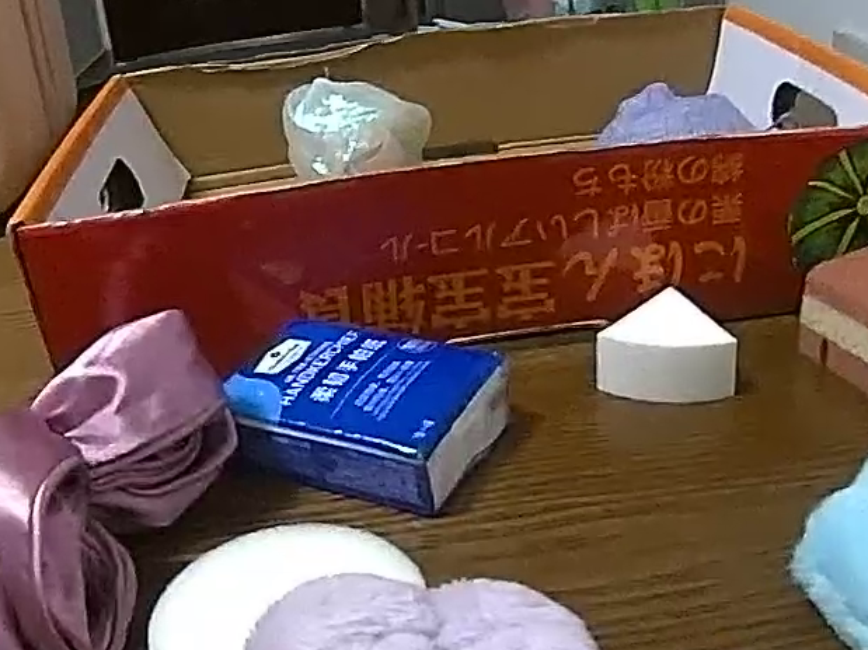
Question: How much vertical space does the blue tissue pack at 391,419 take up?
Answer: 1.1 in

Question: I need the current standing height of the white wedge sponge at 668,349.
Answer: 0.9 in

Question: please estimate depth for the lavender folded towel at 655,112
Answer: 17.4 in

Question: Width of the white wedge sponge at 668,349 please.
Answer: 1.7 in

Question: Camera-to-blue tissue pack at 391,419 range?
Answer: 11.1 in

